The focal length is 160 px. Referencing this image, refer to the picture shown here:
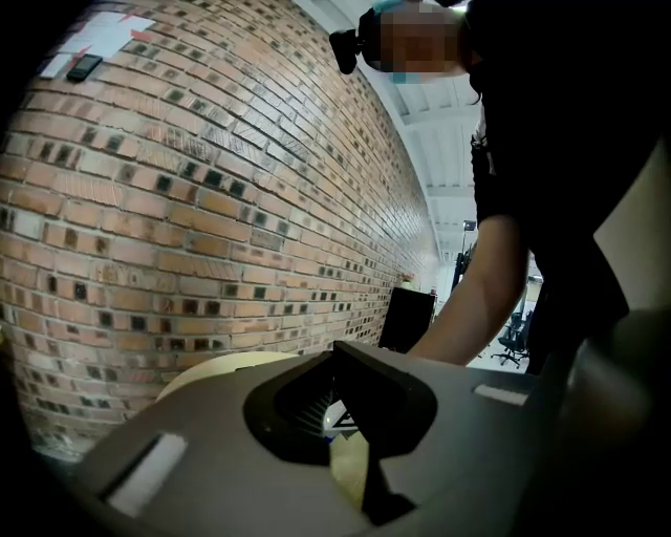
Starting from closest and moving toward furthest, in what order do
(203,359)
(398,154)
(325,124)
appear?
(203,359) < (325,124) < (398,154)

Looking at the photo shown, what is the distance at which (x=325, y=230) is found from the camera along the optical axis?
0.72 metres

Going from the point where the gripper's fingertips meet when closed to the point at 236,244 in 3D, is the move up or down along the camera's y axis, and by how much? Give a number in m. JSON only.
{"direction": "up", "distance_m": 0.118}

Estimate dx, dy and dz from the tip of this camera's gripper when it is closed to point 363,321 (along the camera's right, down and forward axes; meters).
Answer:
(0.208, 0.384, 1.086)

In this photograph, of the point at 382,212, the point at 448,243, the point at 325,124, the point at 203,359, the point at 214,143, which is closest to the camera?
the point at 214,143

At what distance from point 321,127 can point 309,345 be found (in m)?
1.06

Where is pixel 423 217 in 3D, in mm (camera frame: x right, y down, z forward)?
(1423, -791, 2337)

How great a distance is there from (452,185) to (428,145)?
108.7 cm

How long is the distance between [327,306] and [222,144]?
2.645ft

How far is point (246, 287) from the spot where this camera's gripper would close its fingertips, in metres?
0.48

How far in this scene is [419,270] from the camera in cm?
260.3

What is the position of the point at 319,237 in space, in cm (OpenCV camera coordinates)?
(-7.4, -12.7, 69.6)

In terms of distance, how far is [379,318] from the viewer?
146.0cm

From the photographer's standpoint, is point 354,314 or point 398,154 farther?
point 398,154

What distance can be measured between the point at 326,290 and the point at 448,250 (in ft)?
14.90

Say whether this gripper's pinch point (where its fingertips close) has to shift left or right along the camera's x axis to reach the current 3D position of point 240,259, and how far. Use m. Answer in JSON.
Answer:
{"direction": "left", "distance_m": 0.307}

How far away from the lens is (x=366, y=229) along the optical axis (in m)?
1.00

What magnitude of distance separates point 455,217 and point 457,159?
182.0 cm

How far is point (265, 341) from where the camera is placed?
1.842ft

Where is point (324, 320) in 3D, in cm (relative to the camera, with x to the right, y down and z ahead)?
(-6.1, 29.2, 82.0)

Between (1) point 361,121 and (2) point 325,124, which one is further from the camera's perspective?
(1) point 361,121

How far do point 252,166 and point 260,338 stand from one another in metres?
0.61

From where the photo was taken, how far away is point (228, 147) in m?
0.35

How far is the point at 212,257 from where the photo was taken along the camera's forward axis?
386 millimetres

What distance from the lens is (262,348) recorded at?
1.811ft

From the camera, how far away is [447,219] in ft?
11.04

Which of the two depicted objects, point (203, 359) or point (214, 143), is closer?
point (214, 143)
